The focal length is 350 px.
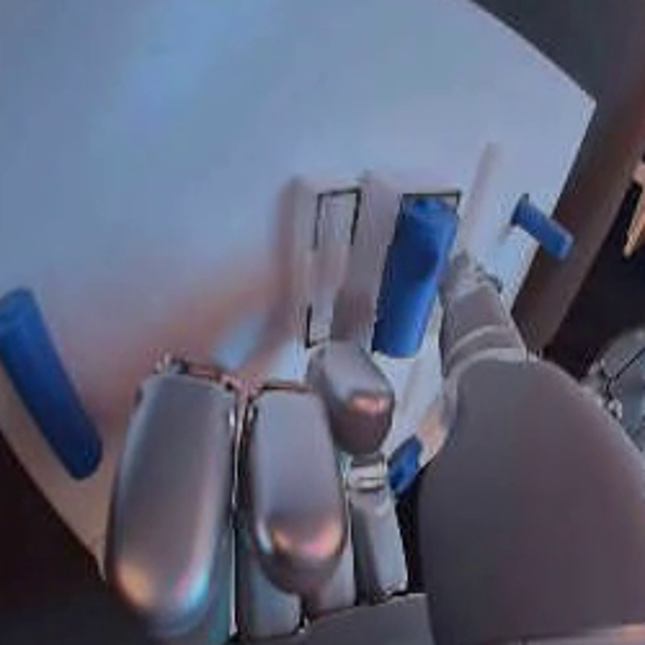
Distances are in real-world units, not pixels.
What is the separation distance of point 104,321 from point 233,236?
0.152 feet

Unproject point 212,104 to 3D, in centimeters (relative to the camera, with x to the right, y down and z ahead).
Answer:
(-3.2, -4.9, 9.2)

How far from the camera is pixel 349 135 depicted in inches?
4.84

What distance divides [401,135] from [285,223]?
5.6 cm

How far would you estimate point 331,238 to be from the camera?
12.7cm

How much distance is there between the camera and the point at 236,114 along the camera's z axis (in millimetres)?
98

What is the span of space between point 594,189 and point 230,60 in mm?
428

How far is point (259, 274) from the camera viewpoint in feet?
0.425

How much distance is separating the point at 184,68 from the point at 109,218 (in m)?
0.037

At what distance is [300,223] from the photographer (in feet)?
0.418

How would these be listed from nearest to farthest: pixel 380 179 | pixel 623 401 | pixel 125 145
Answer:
pixel 125 145
pixel 380 179
pixel 623 401

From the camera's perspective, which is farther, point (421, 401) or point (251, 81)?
point (421, 401)

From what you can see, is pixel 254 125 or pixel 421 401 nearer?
pixel 254 125

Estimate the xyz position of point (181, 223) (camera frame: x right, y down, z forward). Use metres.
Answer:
(-0.043, -0.025, 0.103)

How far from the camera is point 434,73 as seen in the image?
128 millimetres

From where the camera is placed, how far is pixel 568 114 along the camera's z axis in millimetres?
204

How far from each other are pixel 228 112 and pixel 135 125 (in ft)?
0.085

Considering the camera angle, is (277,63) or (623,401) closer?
(277,63)

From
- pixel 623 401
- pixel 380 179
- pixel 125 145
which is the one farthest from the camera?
pixel 623 401

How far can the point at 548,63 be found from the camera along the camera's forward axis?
0.537 feet

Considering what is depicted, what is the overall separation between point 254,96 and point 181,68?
2.3cm

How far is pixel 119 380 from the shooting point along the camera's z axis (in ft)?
0.363

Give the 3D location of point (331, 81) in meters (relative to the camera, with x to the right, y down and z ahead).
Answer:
(0.000, -0.064, 0.108)
